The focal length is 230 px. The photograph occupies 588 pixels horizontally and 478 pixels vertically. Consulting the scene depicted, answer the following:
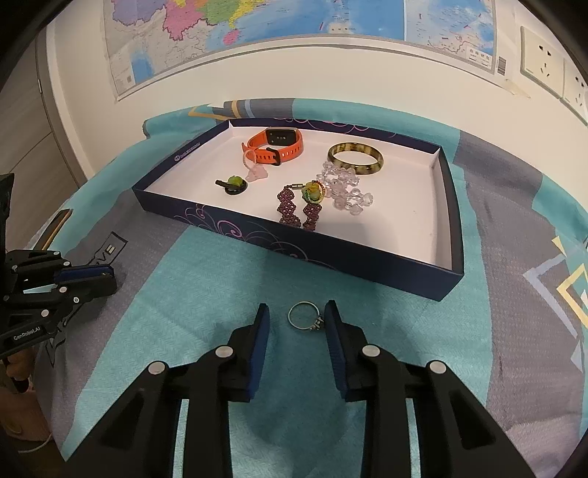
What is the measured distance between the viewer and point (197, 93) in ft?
1.136

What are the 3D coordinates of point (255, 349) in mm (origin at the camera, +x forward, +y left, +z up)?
(87, 16, -39)

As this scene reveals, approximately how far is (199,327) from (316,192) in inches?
5.28

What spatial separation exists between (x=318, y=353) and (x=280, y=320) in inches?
1.14

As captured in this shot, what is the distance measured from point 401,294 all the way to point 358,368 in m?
0.075

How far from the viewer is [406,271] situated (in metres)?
0.115

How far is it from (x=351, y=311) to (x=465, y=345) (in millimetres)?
79

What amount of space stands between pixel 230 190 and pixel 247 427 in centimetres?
19.1

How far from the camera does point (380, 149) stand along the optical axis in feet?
0.763

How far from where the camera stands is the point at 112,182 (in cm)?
28.1

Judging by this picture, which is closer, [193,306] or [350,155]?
[193,306]

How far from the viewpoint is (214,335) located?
0.400 feet

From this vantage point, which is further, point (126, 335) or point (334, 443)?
point (126, 335)

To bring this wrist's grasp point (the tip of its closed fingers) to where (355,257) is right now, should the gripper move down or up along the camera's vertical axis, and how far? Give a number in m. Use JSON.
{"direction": "up", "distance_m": 0.034}

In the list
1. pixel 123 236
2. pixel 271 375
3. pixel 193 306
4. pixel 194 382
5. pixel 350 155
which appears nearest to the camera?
pixel 194 382

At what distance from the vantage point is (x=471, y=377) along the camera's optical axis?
0.087m

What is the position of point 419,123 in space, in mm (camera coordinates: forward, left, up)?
(240, -171, 181)

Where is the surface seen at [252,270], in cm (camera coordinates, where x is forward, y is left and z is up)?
(15.0, 2.9, -1.1)

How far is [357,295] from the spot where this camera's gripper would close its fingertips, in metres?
0.038

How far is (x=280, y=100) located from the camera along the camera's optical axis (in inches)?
11.87

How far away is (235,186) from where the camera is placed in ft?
0.653

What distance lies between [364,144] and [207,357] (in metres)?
0.258

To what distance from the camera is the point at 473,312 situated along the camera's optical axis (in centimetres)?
11.3

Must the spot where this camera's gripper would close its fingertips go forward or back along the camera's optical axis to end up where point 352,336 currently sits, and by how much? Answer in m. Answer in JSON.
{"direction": "back", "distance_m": 0.042}

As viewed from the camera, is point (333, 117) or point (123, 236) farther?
point (333, 117)

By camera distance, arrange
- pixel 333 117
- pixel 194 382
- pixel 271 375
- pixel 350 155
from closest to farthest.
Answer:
pixel 194 382 → pixel 271 375 → pixel 350 155 → pixel 333 117

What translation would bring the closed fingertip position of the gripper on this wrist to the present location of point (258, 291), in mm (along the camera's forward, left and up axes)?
(10, 24, 13)
